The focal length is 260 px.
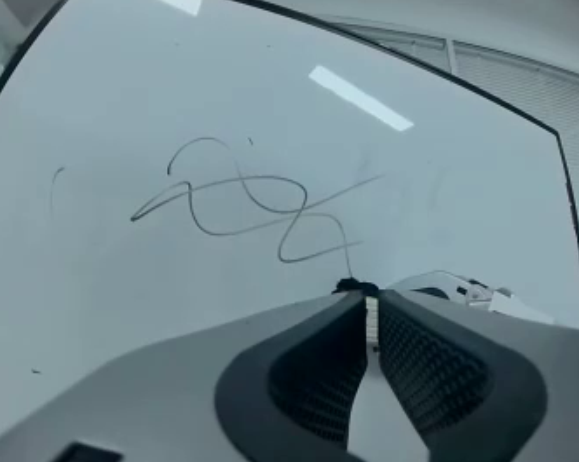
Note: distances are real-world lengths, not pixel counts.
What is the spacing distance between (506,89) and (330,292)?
1.260 meters

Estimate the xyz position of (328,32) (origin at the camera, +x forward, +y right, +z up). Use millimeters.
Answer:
(371, 49, 339)

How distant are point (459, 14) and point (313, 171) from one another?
4.735ft

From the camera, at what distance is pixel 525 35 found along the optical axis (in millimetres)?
799

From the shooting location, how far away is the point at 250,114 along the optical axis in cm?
33.3

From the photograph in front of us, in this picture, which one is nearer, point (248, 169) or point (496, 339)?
point (496, 339)

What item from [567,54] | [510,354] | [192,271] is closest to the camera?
[510,354]

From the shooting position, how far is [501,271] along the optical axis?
36.4 cm

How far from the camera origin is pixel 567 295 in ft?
1.260

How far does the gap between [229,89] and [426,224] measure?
34.1cm

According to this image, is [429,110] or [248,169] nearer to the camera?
[248,169]

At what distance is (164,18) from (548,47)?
1833 millimetres

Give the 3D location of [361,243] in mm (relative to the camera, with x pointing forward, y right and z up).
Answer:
(335, 91, -18)

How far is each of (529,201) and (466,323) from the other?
1.788 ft

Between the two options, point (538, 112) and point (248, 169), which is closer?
point (248, 169)

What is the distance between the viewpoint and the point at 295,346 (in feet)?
0.254

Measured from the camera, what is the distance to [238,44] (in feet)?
1.122

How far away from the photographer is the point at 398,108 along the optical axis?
1.221 feet

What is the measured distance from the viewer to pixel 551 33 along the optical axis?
76.4 centimetres

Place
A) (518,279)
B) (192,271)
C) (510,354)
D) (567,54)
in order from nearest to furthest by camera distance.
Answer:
1. (510,354)
2. (192,271)
3. (518,279)
4. (567,54)

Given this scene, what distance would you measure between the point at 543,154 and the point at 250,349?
745 mm

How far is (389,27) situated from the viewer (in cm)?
91.0

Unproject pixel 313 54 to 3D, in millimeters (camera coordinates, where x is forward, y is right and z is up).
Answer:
(360, 24, 276)
